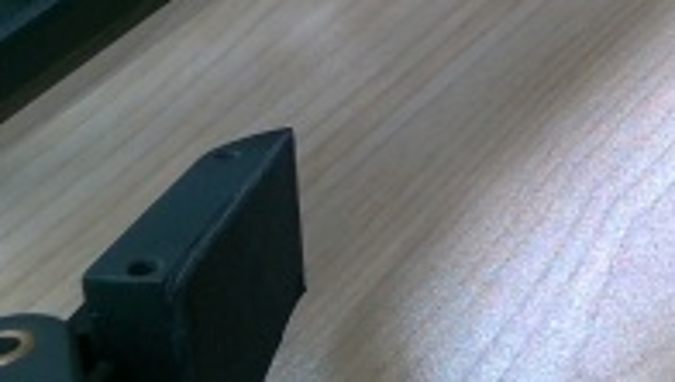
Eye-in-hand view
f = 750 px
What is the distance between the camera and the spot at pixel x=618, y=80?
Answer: The range from the camera to the spot at pixel x=618, y=80 is 169 mm.
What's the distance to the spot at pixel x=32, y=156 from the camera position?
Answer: The depth of the spot at pixel x=32, y=156 is 216 mm.
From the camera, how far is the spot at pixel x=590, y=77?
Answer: The z-distance from the camera to the spot at pixel x=590, y=77 is 172 mm.
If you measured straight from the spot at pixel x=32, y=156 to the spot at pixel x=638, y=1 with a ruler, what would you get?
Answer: The Euclidean distance from the spot at pixel x=32, y=156 to the spot at pixel x=638, y=1 measures 164 mm.
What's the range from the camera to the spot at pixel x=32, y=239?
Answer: Relative to the camera, the spot at pixel x=32, y=239 sits at a depth of 201 mm.
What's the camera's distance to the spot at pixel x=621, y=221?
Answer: The range from the camera to the spot at pixel x=621, y=221 is 153 mm.
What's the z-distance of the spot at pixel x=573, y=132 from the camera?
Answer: Measured from the camera, the spot at pixel x=573, y=132 is 167 mm away.
